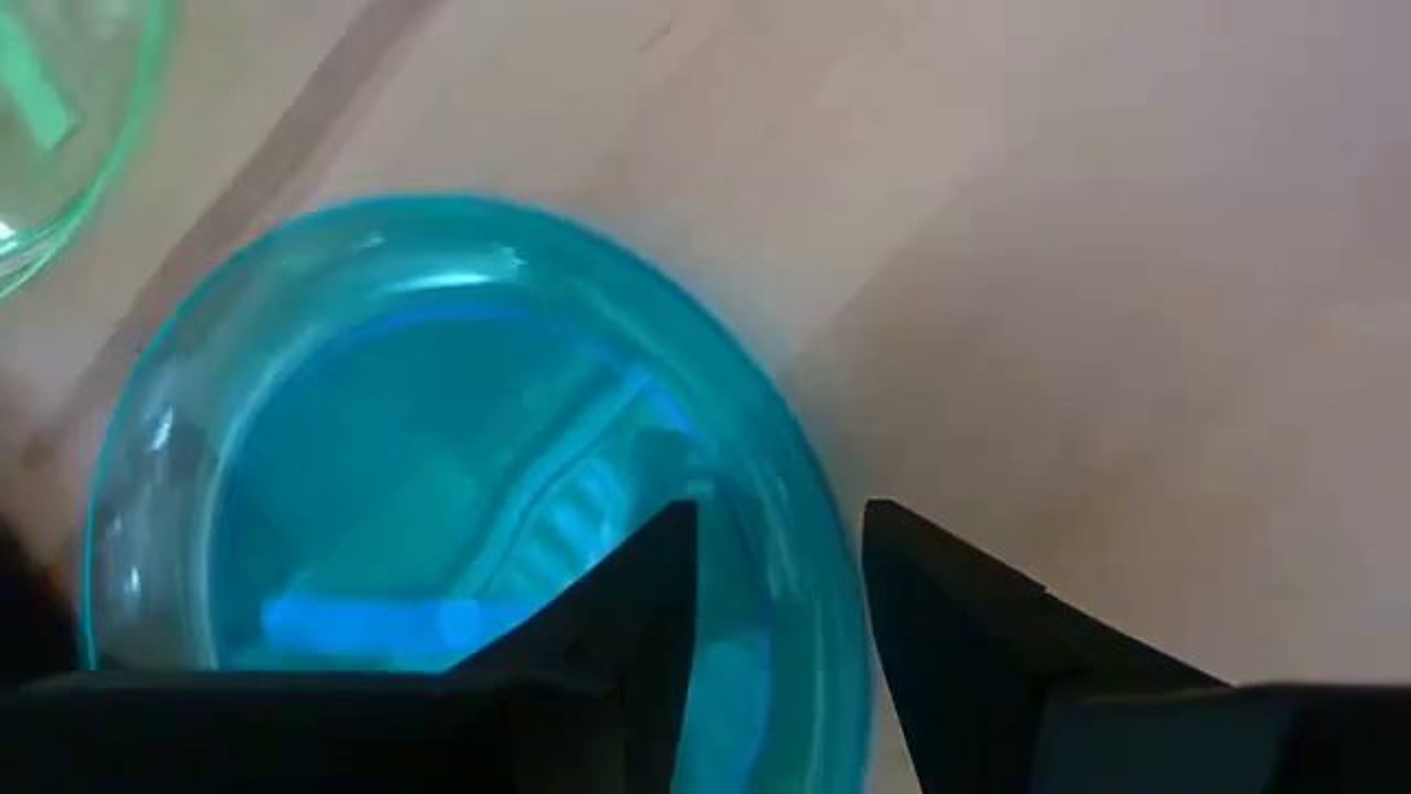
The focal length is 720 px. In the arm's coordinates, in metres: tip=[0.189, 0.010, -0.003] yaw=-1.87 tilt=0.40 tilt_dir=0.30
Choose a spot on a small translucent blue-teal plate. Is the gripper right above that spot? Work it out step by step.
Small translucent blue-teal plate: at (378, 444)
Going straight down, the gripper lands at: (789, 513)
Offset right in the image ~ -0.080 m
Offset up in the image ~ 0.011 m
Image right, in the arm's axes = (cos(yaw), sin(yaw)) = (cos(-1.87), sin(-1.87)) = (-0.295, -0.956)
Image up, in the arm's axes = (-sin(yaw), cos(yaw)) = (0.956, -0.295)
Move = offset right * image right + offset up * image up = -0.080 * (-0.295, -0.956) + 0.011 * (0.956, -0.295) = (0.034, 0.073) m
Target = tip + move = (0.189, 0.010) + (0.034, 0.073) = (0.223, 0.083) m
Distance to move = sqrt(0.034**2 + 0.073**2) = 0.081 m
Lined up (within 0.02 m)? 0.081 >= 0.02, so no
